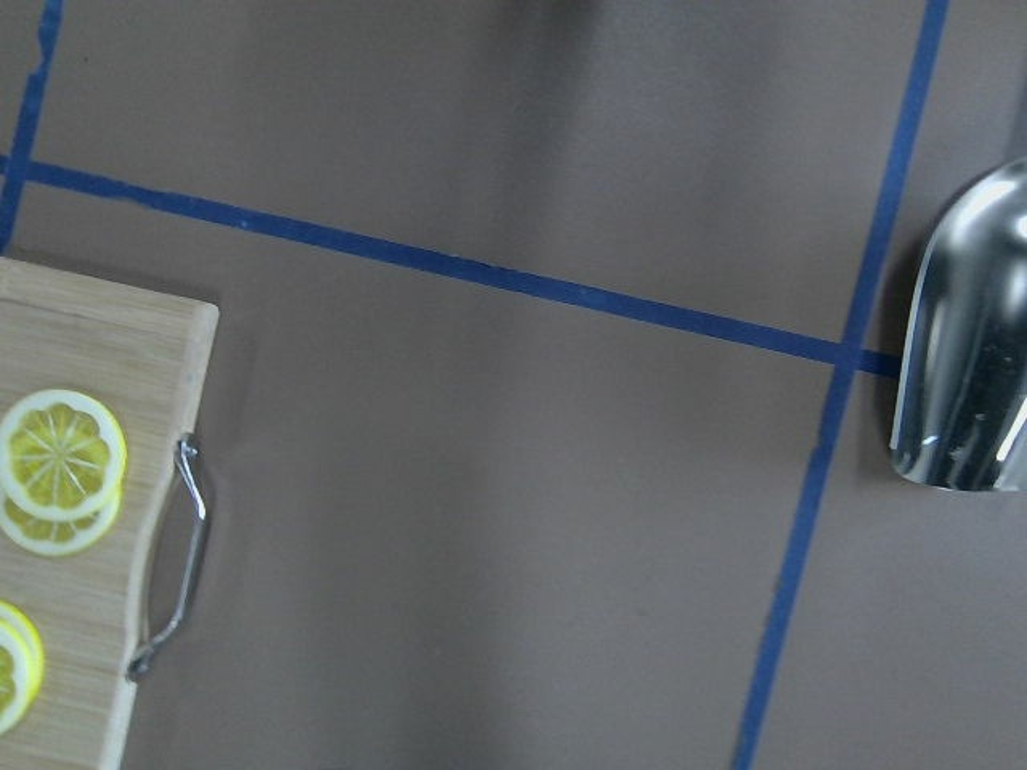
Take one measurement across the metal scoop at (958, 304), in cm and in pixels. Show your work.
True size ≈ 12.7 cm
Edge pixels: (958, 198), (958, 488)
Apparent size = 488 − 198 = 290 px
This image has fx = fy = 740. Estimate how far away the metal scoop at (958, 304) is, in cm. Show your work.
Depth = focal length × true size ÷ apparent size = 740 × 12.7 ÷ 290 = 32.4 cm
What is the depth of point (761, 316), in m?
0.343
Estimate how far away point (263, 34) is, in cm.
34.6
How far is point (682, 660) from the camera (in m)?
0.348
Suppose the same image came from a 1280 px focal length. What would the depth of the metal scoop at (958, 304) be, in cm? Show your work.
Depth = focal length × true size ÷ apparent size = 1280 × 12.7 ÷ 290 = 56.1 cm
